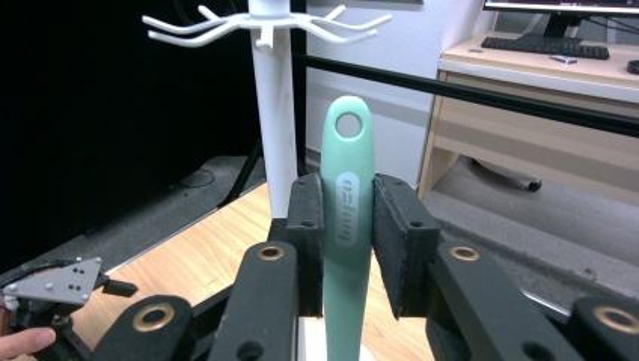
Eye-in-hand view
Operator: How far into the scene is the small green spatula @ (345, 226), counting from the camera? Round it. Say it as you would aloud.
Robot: Eleven centimetres
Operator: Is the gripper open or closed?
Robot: Closed around an object
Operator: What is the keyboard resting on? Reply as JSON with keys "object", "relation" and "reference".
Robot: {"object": "keyboard", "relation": "on", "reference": "desk"}
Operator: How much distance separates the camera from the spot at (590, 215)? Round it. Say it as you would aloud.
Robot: One hundred sixty-three centimetres
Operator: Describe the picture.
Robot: A black gripper holds a mint green handle with a hole at its end in front of a white stand with hooks, with a desk and keyboard in the background.
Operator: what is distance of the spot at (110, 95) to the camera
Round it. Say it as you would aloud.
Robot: One hundred thirty-three centimetres
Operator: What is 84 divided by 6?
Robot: 84 divided by 6 is 14.
